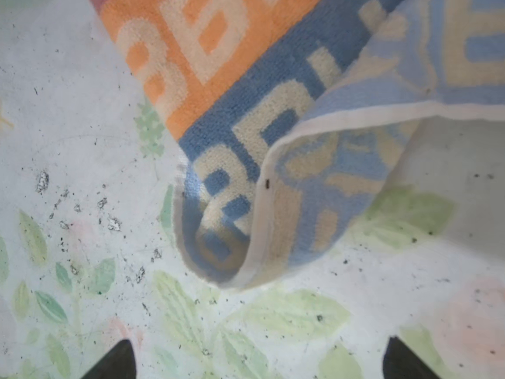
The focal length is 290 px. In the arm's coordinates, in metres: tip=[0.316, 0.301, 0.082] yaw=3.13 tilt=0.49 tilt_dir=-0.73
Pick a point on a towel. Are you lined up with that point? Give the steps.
Towel: at (242, 4)
Going straight down, the gripper lands at: (302, 268)
Offset right in the image ≈ -0.019 m
Offset up in the image ≈ 0.114 m
Image right, in the arm's axes = (cos(yaw), sin(yaw)) = (cos(3.13), sin(3.13)) = (-1.000, 0.012)
Image up, in the arm's axes = (-sin(yaw), cos(yaw)) = (-0.012, -1.000)
Move = offset right * image right + offset up * image up = -0.019 * (-1.000, 0.012) + 0.114 * (-0.012, -1.000) = (0.018, -0.114) m
New position = tip + move = (0.316, 0.301) + (0.018, -0.114) = (0.334, 0.187) m
Distance to move = sqrt(0.018^2 + (-0.114)^2) = 0.115 m
Lined up (within 0.02 m)? 0.115 >= 0.02, so no
